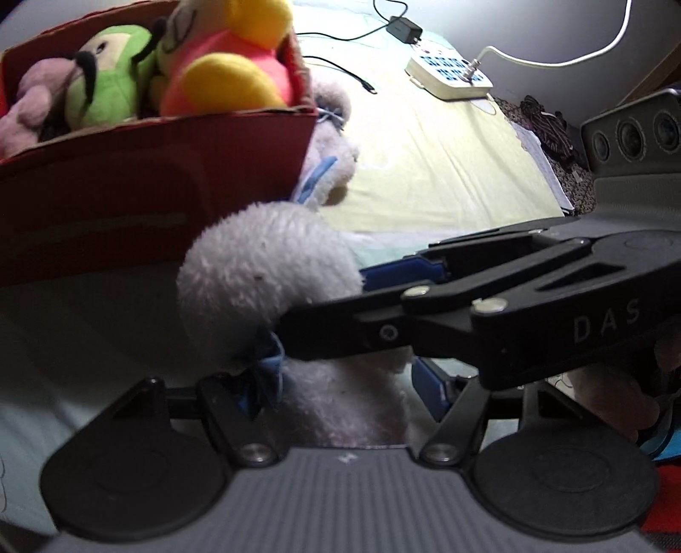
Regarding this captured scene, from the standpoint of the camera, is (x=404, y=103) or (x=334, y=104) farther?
(x=404, y=103)

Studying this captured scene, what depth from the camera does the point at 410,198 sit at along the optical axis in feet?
1.001

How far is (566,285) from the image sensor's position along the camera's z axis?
6.0cm

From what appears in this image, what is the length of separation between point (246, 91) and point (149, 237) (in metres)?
0.113

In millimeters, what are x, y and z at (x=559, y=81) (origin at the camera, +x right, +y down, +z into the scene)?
(717, -689, 737)

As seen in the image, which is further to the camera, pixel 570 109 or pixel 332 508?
pixel 570 109

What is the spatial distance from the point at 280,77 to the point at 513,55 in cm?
90.4

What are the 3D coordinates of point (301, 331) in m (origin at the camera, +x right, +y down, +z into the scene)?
(-0.016, 0.016, 0.103)

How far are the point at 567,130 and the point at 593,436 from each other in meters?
1.247

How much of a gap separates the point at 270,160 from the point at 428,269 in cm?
9.3

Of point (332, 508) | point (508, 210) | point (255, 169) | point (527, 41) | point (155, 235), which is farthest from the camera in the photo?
point (527, 41)

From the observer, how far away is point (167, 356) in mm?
180

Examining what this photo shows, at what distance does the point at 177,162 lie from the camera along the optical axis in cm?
12.5

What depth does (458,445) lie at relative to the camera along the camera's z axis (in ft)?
0.199

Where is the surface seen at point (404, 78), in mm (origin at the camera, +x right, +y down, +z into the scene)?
(84, -322, 418)

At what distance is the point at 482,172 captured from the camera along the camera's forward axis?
14.61 inches

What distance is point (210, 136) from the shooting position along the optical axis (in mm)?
119

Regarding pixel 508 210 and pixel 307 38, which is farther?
pixel 307 38

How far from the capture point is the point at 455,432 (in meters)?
0.068

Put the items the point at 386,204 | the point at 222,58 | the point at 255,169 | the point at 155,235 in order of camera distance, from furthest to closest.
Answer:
the point at 386,204 > the point at 155,235 > the point at 255,169 > the point at 222,58

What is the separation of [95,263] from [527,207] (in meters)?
0.480

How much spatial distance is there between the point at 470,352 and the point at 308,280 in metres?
0.060

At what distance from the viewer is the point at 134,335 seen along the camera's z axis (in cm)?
17.7
